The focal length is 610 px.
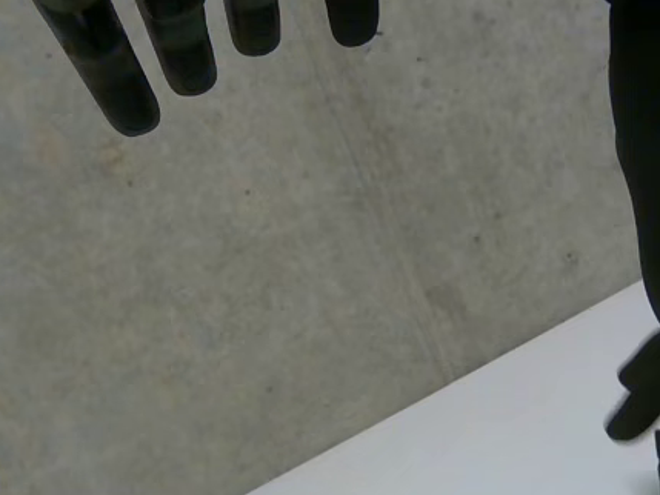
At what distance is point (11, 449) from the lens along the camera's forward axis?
0.654 metres

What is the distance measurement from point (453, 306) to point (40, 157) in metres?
0.493

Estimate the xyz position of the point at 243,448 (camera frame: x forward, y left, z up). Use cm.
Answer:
(70.6, 10.0, -23.5)

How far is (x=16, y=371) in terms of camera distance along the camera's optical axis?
649 millimetres

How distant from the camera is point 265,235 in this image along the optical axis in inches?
27.30

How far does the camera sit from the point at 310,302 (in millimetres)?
710

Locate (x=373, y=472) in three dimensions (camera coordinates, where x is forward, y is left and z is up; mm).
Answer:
(642, -47, -243)

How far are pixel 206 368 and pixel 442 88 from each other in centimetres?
43.0

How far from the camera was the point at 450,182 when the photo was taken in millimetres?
736

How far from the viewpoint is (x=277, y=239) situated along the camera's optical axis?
697mm

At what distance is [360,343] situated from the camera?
72.7 centimetres

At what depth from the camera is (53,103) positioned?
63.7 centimetres

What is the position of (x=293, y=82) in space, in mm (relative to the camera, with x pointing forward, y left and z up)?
(688, 41, 186)

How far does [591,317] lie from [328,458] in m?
0.382

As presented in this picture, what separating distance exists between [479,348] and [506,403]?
0.110m

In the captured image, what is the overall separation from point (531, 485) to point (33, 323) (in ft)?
1.724

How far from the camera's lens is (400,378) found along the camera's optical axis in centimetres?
74.1

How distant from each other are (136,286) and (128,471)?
0.209 metres
